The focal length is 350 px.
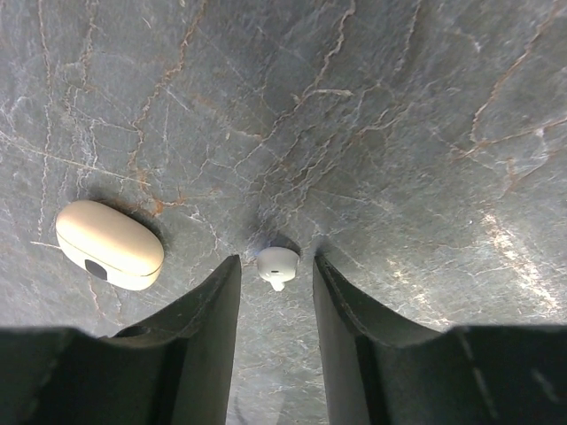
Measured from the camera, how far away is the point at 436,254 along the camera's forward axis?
0.13m

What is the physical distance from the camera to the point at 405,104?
0.304 feet

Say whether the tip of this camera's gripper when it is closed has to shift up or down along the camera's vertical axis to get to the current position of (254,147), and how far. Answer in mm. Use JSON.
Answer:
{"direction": "up", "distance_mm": 43}

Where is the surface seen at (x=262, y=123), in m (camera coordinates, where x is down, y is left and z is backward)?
(-0.029, 0.006, -0.111)

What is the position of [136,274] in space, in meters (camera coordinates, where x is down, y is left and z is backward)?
(0.029, 0.069, -0.165)

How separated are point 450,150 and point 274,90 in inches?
2.10

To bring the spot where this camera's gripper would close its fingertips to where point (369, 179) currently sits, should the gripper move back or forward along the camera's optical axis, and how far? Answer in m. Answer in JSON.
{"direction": "back", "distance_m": 0.037}

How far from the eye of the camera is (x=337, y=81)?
0.09 metres

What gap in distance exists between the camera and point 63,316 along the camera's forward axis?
33.0 cm

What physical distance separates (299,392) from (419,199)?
21.4 centimetres

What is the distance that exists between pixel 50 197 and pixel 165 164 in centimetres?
9.2

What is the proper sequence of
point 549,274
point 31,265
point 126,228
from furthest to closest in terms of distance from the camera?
point 31,265 > point 126,228 > point 549,274

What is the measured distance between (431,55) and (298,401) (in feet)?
0.91

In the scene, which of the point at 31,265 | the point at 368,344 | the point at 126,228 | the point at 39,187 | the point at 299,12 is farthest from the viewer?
the point at 31,265

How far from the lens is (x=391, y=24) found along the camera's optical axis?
8.1 centimetres

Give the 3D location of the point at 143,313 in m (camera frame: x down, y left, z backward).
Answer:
(0.075, 0.104, -0.258)

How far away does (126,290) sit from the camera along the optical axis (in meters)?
0.24

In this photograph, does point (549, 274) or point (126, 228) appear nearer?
point (549, 274)

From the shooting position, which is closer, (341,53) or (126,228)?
(341,53)

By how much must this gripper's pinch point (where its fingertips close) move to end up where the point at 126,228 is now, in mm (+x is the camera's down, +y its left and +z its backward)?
(-13, 70, -11)

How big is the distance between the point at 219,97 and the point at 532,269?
0.391ft

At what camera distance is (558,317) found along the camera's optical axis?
0.13 metres

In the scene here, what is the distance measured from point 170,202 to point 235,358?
0.15 metres

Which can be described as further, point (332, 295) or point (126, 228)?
point (126, 228)

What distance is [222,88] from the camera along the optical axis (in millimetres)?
107

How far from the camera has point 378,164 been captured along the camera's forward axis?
108 mm

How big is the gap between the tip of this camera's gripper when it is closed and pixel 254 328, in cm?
8.3
